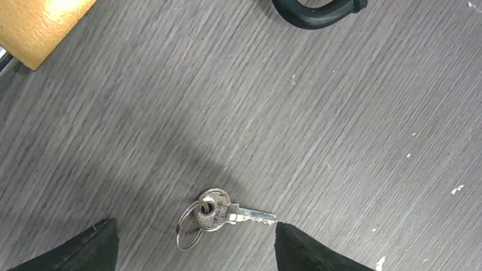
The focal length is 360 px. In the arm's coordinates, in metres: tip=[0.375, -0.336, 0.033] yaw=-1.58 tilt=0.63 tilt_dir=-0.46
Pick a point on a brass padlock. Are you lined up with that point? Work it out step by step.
Brass padlock: at (26, 12)
Where the gripper would land if lowered vertically: (185, 213)
Offset right in the picture ~ -0.053 m
Offset up in the picture ~ 0.079 m
Picture right, in the arm's axes = (cos(yaw), sin(yaw)) = (cos(-1.58), sin(-1.58)) = (-0.009, -1.000)
Picture up, in the arm's axes = (-sin(yaw), cos(yaw)) = (1.000, -0.009)
Move = offset right * picture right + offset up * picture up = -0.053 * (-0.009, -1.000) + 0.079 * (1.000, -0.009) = (0.079, 0.052) m
Target = tip + move = (0.375, -0.336) + (0.079, 0.052) = (0.454, -0.284) m
Length of the move = sqrt(0.079**2 + 0.052**2) = 0.095 m
Lined up (within 0.02 m)? 0.095 >= 0.02, so no
